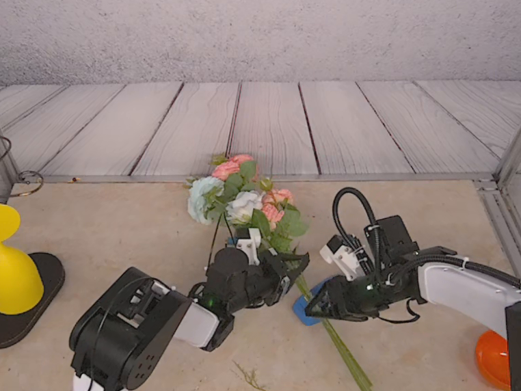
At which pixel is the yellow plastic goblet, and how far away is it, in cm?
(14, 288), 76.8 cm
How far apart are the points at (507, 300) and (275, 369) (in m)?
0.476
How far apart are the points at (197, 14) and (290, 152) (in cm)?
39.6
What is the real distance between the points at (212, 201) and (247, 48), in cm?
31.5
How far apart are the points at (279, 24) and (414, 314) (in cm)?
58.6
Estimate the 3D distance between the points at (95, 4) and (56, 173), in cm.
46.7
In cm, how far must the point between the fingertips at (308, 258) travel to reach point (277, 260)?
7.4
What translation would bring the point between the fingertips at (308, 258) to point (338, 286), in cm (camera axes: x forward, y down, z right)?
-13.0, 3.5, 2.8
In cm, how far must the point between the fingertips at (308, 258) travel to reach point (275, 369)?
21.1
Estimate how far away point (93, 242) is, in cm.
112.7
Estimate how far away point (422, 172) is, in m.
1.280
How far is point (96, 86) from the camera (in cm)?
109.2
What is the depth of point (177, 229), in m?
1.135
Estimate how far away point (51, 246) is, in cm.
111.4
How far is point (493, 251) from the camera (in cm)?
109.7
